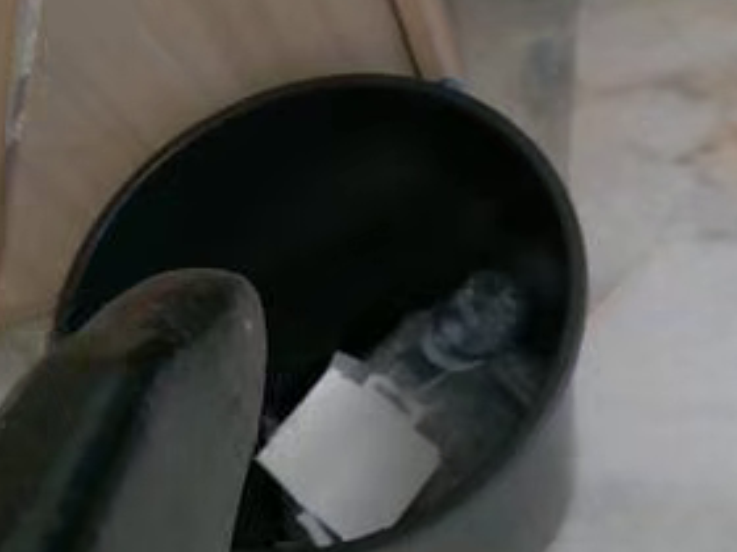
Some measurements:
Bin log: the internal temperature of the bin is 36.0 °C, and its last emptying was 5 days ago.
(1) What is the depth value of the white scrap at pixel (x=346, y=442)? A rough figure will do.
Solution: Approx. 718 mm.
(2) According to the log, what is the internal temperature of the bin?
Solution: The internal temperature of the bin is 36.0 °C.
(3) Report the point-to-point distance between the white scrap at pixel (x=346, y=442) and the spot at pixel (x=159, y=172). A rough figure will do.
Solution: Approx. 224 mm.
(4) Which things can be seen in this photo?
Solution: The photo shows a dark round bin with a white piece and a clear plastic item in it, a gripper finger, a brown wood-like surface and a pale floor.
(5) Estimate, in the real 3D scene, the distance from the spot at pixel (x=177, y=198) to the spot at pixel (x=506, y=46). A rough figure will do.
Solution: Approx. 414 mm.
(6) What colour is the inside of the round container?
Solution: The inside of the container is black.
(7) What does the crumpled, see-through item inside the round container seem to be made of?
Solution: It seems to be made of clear plastic.
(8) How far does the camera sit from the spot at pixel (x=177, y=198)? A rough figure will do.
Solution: Approx. 632 mm.
